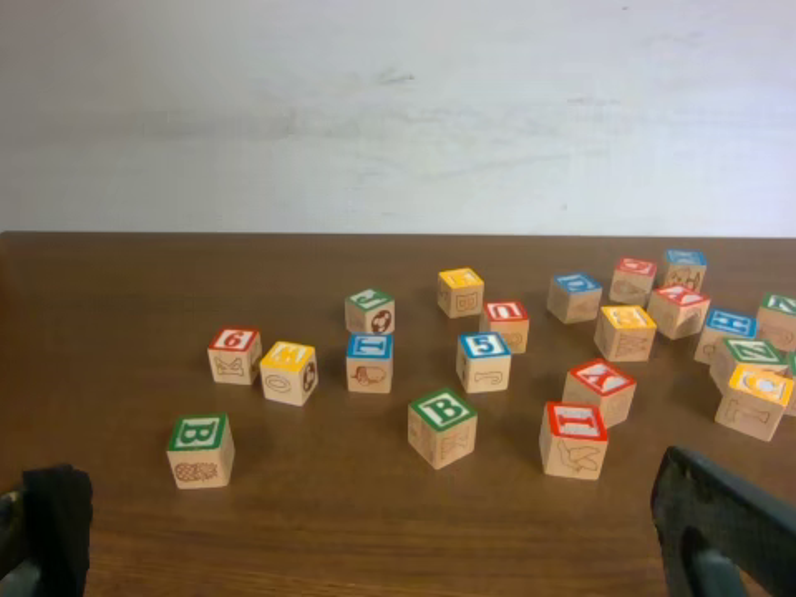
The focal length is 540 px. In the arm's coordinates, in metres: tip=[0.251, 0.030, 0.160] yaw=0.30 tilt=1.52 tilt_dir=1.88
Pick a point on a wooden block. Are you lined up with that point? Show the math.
Wooden block: at (574, 436)
Where the gripper would land if it went straight down: below the image
Offset right in the image ~ 0.116 m
Offset up in the image ~ 0.157 m
Image right, in the arm's axes = (cos(yaw), sin(yaw)) = (cos(0.30), sin(0.30)) = (0.955, 0.296)
Image up, in the arm's axes = (-sin(yaw), cos(yaw)) = (-0.296, 0.955)
Move = offset right * image right + offset up * image up = 0.116 * (0.955, 0.296) + 0.157 * (-0.296, 0.955) = (0.064, 0.184) m
Goal = tip + move = (0.251, 0.030) + (0.064, 0.184) = (0.315, 0.214) m
Length of the move = sqrt(0.064**2 + 0.184**2) = 0.195 m
Lined up (within 0.02 m)? 0.195 >= 0.02, so no
